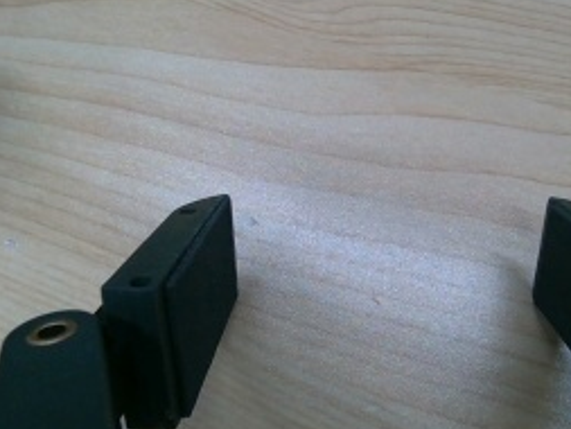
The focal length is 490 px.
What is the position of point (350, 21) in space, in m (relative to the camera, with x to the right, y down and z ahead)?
(0.020, -0.059, 0.148)

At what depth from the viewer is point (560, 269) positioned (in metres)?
0.08

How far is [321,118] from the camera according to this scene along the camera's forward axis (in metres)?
0.13

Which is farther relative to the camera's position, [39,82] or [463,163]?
[39,82]

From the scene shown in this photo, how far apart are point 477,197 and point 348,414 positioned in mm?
59

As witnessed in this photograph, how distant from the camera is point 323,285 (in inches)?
4.28

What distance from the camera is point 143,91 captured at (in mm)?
140

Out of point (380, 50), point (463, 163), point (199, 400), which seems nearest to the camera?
point (199, 400)

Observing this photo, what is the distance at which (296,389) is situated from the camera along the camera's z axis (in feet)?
0.32

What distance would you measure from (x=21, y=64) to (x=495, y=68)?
5.33 inches

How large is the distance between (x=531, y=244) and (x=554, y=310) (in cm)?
2.4

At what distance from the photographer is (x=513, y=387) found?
3.69 inches

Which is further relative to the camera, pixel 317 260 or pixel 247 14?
pixel 247 14

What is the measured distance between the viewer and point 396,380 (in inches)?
3.82

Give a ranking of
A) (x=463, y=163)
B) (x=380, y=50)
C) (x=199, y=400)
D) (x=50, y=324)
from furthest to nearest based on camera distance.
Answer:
(x=380, y=50) → (x=463, y=163) → (x=199, y=400) → (x=50, y=324)

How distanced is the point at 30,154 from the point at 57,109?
0.60 inches

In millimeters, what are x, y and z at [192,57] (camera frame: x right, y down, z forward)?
(-26, -45, 145)

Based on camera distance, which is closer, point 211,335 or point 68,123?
point 211,335

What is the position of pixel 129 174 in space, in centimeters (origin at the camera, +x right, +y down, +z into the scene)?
(-3.8, -1.0, 12.7)

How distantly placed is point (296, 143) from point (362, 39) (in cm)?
4.2

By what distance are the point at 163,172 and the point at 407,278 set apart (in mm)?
65

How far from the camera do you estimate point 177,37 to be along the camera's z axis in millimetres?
150

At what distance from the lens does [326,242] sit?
114 millimetres
